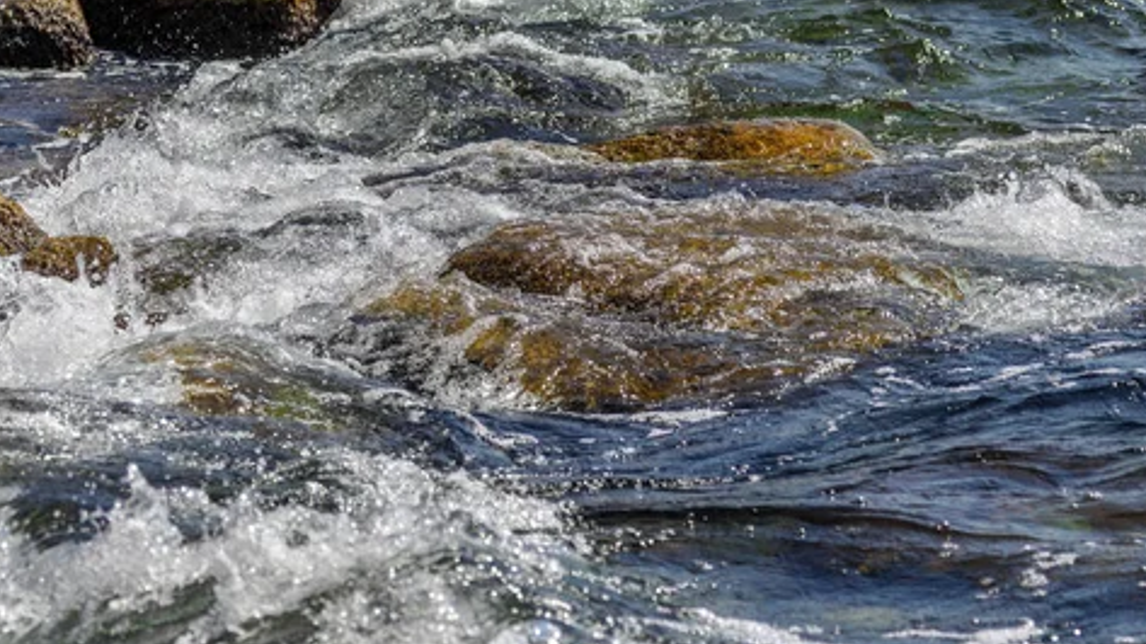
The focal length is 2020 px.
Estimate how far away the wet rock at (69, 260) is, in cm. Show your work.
Edge pixels: (22, 256), (117, 258)
Physical span ≈ 30.8 cm
Apparent span = √((117 - 22)² + (258 - 256)²) = 95 px
Depth = focal length · physical span / apparent span = 2020 · 30.8 / 95 = 654.9 cm
